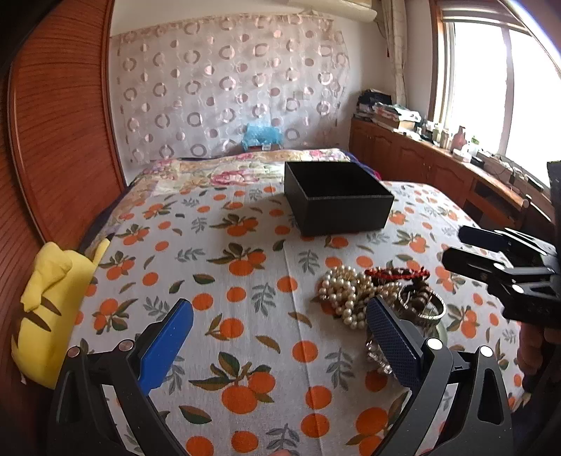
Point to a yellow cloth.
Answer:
(52, 309)

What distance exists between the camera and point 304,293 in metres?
0.209

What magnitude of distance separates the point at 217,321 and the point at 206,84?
2.057m

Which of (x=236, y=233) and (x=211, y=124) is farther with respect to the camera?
(x=211, y=124)

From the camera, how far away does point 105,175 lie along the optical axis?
2.700 ft

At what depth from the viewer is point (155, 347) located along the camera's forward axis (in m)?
0.066

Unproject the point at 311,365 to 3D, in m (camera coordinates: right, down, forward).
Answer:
(0.025, 0.102, 0.151)

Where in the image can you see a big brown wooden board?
(63, 122)

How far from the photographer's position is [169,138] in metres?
1.710

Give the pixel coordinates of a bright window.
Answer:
[491, 80]

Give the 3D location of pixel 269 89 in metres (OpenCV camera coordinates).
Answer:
(-0.104, -1.401, 1.682)

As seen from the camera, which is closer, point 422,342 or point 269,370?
point 422,342

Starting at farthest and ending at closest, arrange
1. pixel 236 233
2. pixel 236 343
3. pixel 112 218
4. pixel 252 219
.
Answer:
pixel 112 218 > pixel 252 219 > pixel 236 233 > pixel 236 343

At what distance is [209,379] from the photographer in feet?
0.453

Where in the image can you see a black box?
(336, 197)

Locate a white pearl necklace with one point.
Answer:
[342,293]

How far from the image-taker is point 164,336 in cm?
7.4

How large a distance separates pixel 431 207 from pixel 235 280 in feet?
1.299

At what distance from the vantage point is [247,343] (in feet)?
0.544

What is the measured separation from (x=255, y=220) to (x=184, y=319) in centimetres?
21.6

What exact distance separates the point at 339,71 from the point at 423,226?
214.4 centimetres

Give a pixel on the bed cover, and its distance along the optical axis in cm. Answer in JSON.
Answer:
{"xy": [245, 316], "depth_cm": 18.7}

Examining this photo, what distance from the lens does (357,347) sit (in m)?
0.162
